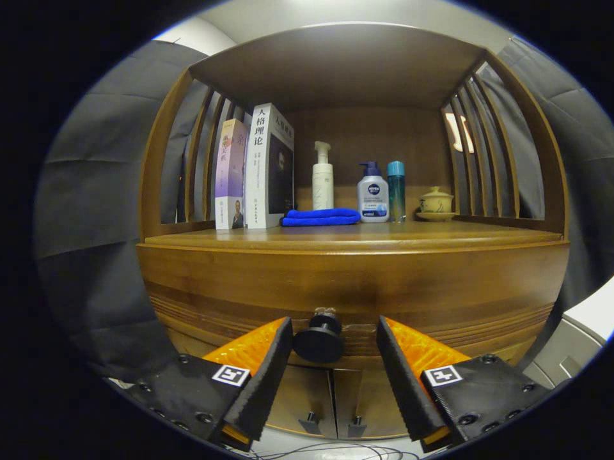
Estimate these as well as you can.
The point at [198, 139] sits 12.9in from the camera.
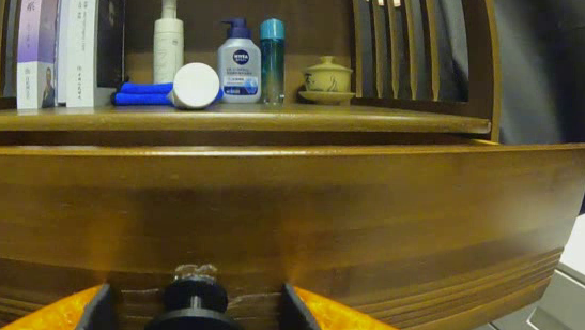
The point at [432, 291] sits 6.8in from the camera.
